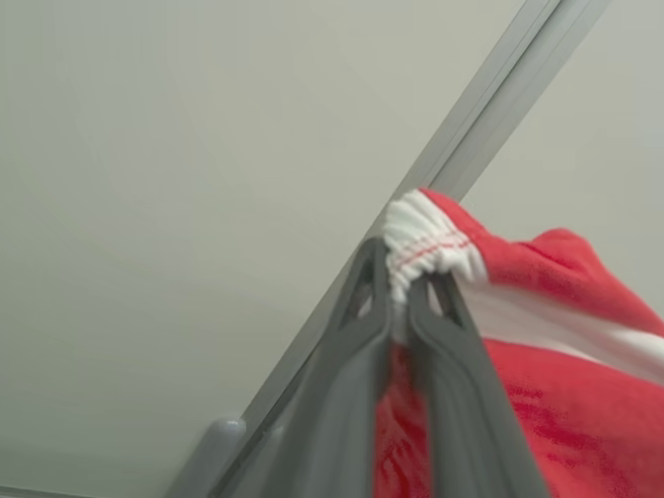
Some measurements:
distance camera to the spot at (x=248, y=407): 58.2 centimetres
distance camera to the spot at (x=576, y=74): 43.0 centimetres
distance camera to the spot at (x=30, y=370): 52.0 centimetres
